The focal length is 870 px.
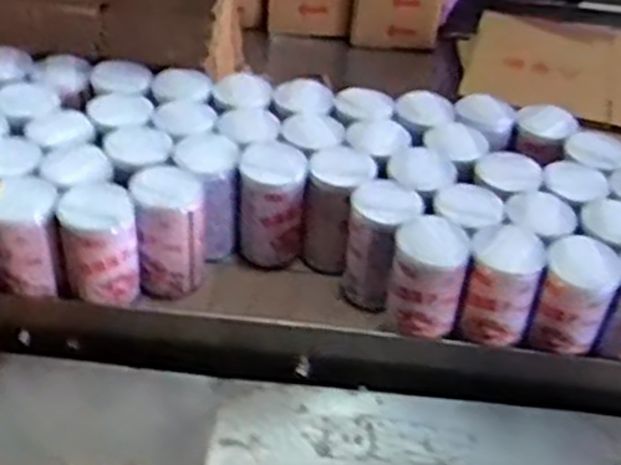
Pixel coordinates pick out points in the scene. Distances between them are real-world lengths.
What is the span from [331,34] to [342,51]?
2.9 centimetres

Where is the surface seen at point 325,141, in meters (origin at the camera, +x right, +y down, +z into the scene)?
(0.015, -0.090, 0.857)

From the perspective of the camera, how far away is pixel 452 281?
0.730m

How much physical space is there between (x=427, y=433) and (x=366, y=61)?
656 mm

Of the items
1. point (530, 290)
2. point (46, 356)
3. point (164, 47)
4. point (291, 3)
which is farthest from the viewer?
point (291, 3)

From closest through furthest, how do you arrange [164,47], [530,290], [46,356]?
[530,290] < [46,356] < [164,47]

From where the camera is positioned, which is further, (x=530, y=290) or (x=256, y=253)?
(x=256, y=253)

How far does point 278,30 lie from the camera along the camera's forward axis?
4.145 feet

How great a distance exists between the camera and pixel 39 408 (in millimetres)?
782

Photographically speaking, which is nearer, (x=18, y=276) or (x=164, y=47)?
(x=18, y=276)

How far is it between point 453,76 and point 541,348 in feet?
1.888

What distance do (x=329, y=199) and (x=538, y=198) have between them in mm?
192

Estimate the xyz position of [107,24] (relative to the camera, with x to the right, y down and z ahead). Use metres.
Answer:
(-0.214, -0.220, 0.926)

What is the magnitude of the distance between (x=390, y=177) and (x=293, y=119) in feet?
0.423

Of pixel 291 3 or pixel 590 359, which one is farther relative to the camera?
pixel 291 3

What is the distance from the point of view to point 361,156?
83.9 centimetres

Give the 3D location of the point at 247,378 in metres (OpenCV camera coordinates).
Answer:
(-0.059, 0.135, 0.810)

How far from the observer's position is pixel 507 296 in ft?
2.392

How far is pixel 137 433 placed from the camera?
75.0 centimetres

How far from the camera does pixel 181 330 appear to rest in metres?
0.847

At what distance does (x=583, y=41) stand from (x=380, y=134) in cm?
46.3

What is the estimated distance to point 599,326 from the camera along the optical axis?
0.734 metres

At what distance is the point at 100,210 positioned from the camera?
756mm
